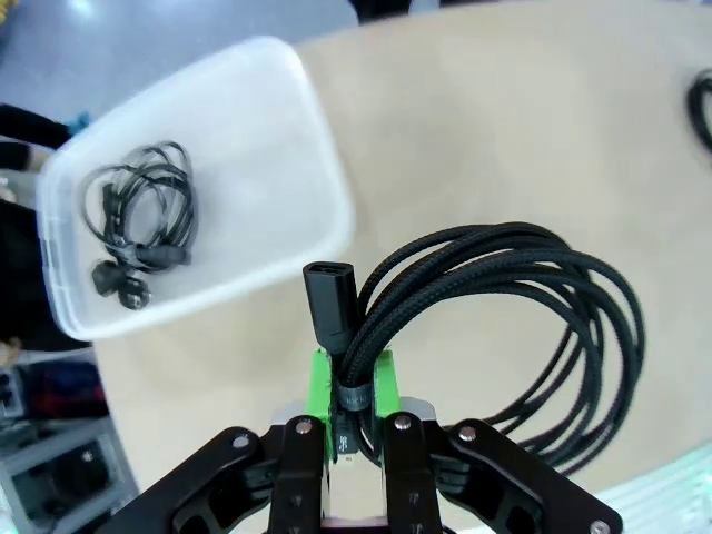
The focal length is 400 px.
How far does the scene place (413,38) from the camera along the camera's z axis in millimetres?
409

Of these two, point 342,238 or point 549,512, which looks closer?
point 549,512

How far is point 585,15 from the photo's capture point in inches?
14.74

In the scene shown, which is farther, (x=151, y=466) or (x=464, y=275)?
(x=151, y=466)

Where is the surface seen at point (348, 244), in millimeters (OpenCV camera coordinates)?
(-5, -32, 421)

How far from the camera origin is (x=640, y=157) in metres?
0.369

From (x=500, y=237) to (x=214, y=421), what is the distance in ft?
1.405

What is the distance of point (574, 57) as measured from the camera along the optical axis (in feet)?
1.244

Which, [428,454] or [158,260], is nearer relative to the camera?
[428,454]

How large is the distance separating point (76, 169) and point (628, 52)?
68.2 cm

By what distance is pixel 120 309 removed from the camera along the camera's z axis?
423 millimetres

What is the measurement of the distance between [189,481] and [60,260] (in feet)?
1.327

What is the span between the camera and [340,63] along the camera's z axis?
1.384 feet

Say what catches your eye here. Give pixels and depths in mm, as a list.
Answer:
- bin (261, 135): 423 mm

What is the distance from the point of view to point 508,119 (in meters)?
0.394

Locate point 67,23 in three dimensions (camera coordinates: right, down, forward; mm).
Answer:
(-1691, -1481, 1598)

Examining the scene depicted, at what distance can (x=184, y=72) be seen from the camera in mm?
329

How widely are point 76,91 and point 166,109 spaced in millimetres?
1864
